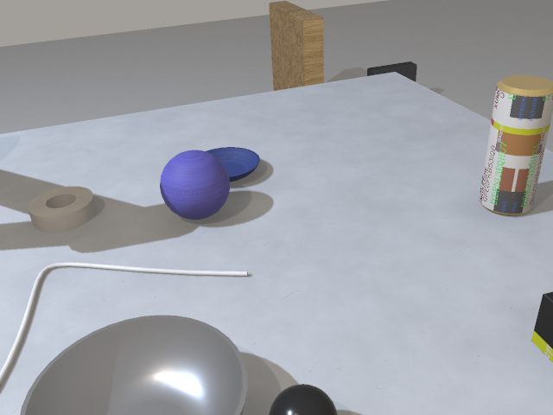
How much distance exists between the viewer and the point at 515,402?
14.40 inches

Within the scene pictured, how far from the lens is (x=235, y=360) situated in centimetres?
35.7

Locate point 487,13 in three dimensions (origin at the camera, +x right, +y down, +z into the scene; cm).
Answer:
(175.1, -160.8, 454.3)

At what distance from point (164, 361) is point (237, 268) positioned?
13.8 cm

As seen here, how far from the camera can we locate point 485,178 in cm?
56.6

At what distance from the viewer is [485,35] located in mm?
3929

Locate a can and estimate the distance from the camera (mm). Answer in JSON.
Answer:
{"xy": [516, 143], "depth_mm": 523}

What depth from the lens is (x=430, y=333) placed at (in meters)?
0.42

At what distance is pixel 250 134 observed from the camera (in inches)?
31.06

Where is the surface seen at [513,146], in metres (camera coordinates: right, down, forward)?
(0.227, -0.058, 0.525)

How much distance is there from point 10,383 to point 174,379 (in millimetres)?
125

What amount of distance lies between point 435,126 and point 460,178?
0.16 m

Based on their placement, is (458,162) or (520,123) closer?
(520,123)

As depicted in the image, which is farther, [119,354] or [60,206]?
[60,206]

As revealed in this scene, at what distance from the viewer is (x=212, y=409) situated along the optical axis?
1.186ft

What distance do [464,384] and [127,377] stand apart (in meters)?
0.24

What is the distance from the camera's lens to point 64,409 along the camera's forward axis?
1.163ft

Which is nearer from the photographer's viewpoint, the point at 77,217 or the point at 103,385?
the point at 103,385
